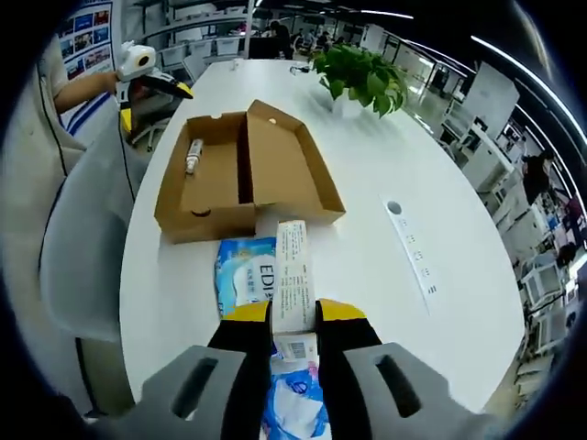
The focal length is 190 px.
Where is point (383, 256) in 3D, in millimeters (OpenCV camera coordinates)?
(172, 77, 339)

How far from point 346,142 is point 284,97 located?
36.9cm

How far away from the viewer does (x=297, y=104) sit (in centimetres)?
66.1

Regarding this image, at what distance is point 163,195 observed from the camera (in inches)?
10.31

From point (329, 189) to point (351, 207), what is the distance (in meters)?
0.071

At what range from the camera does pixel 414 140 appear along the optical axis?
0.663m

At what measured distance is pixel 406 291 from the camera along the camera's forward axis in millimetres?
301

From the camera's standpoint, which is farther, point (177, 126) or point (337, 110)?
point (337, 110)

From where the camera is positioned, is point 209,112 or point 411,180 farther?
point 209,112

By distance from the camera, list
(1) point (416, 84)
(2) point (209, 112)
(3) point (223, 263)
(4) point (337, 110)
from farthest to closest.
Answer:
(1) point (416, 84)
(4) point (337, 110)
(2) point (209, 112)
(3) point (223, 263)

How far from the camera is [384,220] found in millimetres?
389

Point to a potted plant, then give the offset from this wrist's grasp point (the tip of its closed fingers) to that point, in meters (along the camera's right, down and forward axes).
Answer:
(363, 78), offset (0.210, -0.498, 0.346)

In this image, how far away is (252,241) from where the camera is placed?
0.277 meters

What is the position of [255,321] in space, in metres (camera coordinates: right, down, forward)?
(-0.019, 0.052, 0.084)

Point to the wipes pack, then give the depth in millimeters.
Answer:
[243,276], 245 millimeters

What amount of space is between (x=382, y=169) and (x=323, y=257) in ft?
1.090

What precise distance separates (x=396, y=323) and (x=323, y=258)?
0.182 metres

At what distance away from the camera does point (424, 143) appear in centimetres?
67.6

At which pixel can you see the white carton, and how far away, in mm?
(293, 290), 120 mm

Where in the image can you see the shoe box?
[243, 174]

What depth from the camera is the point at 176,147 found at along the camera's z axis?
324mm
